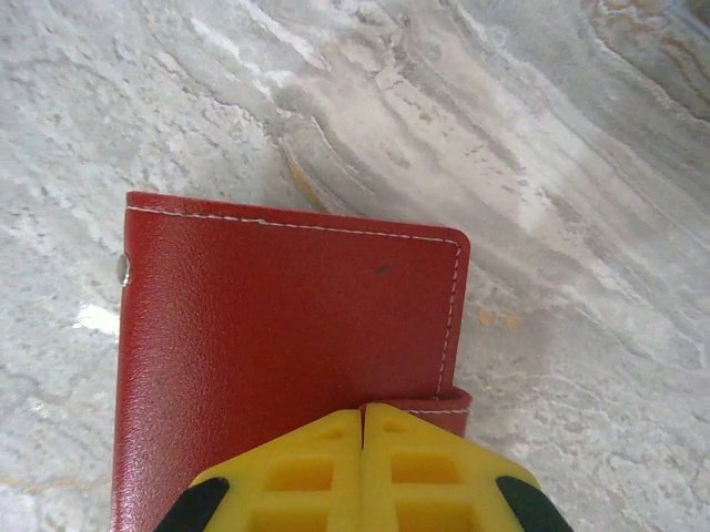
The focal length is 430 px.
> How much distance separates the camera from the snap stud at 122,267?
9.0 cm
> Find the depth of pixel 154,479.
9.4 cm
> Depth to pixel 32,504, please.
12.1 cm
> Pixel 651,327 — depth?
11.8 cm
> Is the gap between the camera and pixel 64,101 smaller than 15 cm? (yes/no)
Yes
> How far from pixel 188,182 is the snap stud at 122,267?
2.9 cm
